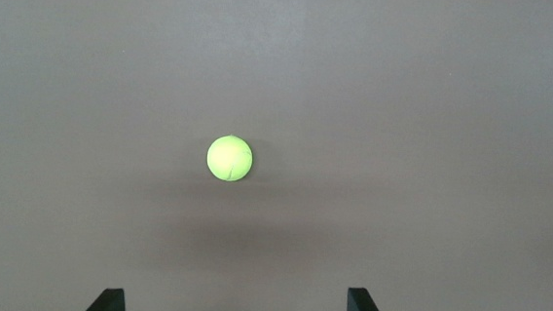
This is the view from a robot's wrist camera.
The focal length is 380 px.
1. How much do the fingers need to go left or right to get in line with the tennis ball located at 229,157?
left by 1.4 inches
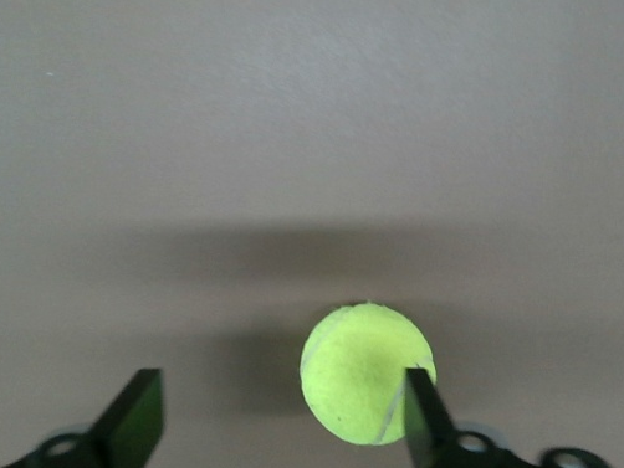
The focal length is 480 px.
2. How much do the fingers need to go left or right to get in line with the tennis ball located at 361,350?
right by 1.2 inches
